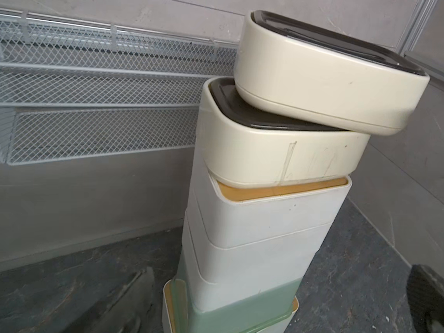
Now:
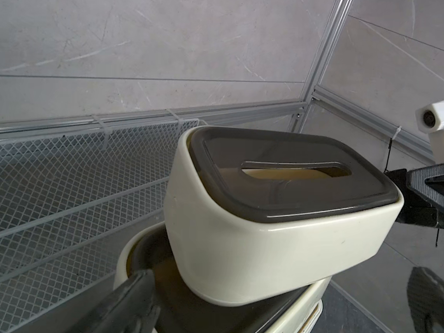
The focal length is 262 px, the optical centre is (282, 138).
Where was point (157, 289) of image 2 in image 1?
[219, 88]
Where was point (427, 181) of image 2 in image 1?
moved
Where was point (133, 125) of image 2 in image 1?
[233, 47]
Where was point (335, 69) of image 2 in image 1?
[431, 33]
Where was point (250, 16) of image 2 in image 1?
out of view
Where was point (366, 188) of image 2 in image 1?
[386, 57]
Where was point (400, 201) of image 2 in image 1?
[419, 72]
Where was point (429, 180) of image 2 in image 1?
moved
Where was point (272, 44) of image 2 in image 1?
[358, 0]
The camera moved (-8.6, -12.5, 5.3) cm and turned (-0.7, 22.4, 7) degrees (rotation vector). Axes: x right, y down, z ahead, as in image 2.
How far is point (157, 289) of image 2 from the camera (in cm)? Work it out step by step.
Same point in image 1: (219, 88)
Lens distortion: small, but non-square pixels can throw off triangulation
Depth ≈ 16.5 cm
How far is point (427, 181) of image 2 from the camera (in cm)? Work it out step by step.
Same point in image 1: it moved, so can't triangulate
Depth ≈ 25.6 cm
